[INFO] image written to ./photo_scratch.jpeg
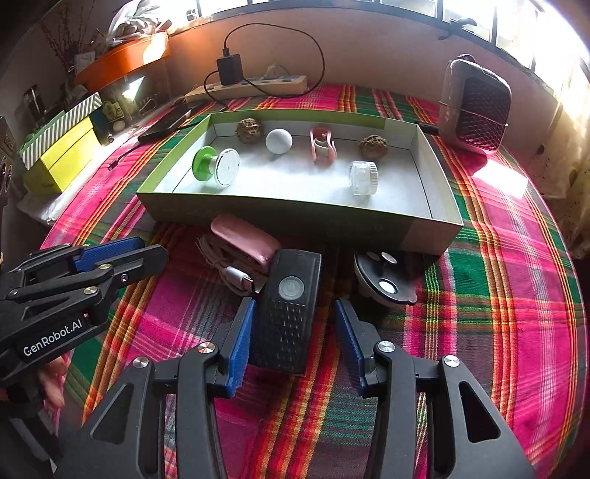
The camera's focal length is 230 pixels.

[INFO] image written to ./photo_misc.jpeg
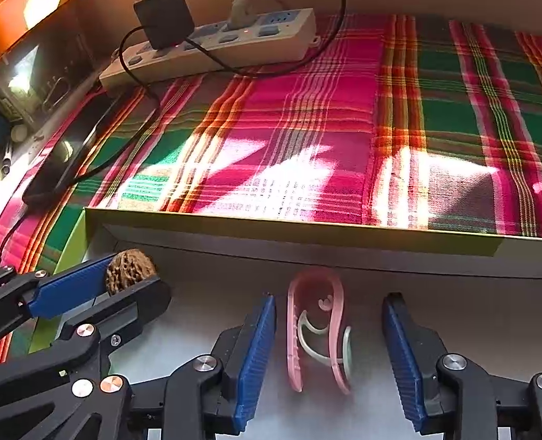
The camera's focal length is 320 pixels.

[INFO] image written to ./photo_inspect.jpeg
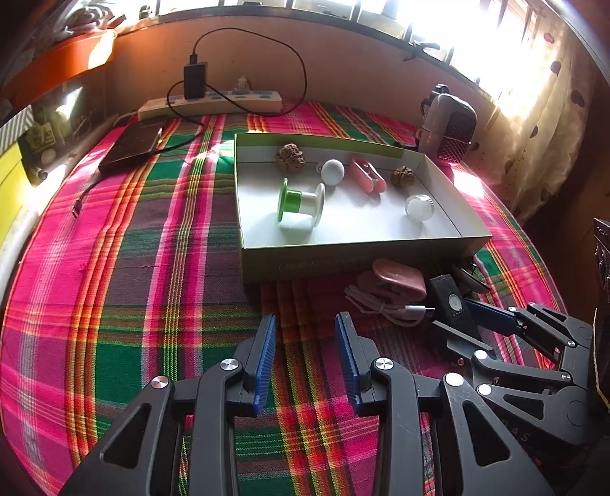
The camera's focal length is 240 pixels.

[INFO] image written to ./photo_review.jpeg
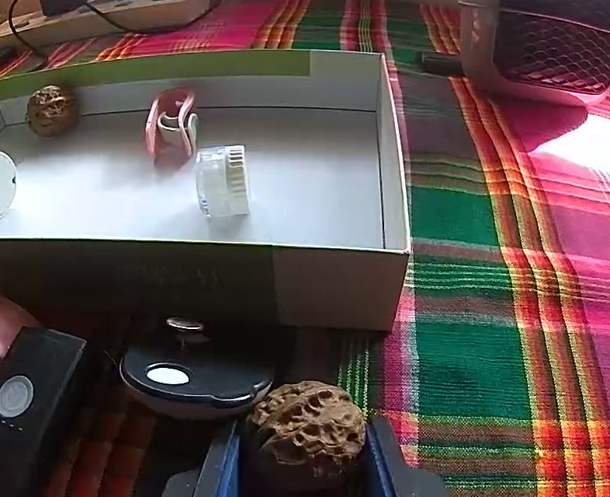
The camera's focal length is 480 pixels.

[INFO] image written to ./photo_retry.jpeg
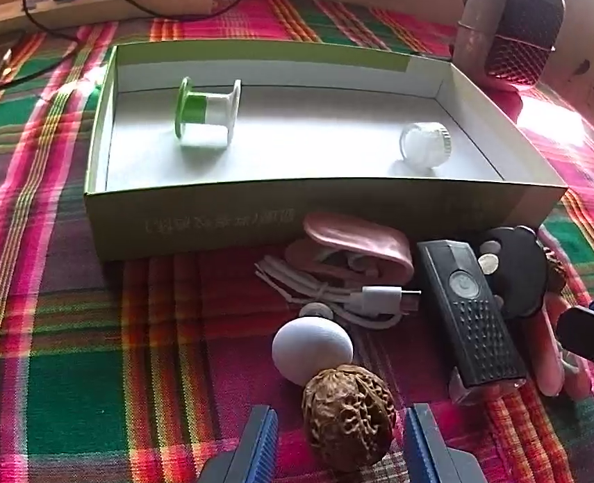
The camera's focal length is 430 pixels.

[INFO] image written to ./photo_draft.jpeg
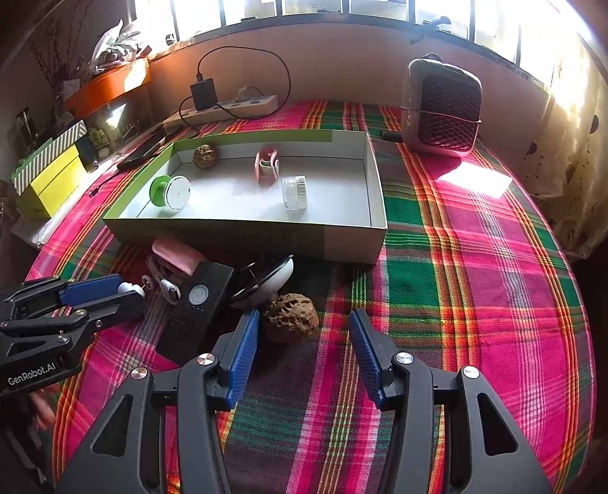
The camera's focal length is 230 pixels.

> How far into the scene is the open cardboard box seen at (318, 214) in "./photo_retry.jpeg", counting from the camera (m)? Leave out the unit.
0.164
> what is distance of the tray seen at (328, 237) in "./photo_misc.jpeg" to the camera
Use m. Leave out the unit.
0.119
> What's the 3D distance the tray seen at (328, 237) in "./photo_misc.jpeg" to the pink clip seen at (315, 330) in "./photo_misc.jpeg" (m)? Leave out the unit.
0.036
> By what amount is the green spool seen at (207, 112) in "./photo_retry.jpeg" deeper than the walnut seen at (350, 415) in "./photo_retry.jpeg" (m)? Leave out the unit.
0.097
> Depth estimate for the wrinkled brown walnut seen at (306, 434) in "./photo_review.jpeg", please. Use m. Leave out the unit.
0.103
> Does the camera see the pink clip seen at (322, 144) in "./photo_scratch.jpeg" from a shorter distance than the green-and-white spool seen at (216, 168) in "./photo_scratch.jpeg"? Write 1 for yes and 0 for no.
0
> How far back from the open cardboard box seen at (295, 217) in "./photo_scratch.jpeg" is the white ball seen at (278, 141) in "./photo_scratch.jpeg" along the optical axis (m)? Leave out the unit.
0.065
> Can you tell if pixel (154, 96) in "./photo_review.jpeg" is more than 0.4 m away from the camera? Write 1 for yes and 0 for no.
0
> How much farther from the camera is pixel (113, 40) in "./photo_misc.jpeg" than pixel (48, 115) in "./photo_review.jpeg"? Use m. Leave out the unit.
0.198
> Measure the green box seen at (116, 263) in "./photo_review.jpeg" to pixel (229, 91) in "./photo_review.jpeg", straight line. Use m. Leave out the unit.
0.145
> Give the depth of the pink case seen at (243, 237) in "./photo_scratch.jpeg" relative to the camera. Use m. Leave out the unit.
0.131
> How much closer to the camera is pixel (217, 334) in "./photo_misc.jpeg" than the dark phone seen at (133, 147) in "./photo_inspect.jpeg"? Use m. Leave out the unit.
0.068
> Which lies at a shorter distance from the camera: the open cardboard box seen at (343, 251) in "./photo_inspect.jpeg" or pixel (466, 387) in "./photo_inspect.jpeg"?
pixel (466, 387) in "./photo_inspect.jpeg"
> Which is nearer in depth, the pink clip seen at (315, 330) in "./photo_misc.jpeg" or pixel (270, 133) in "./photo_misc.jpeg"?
pink clip seen at (315, 330) in "./photo_misc.jpeg"
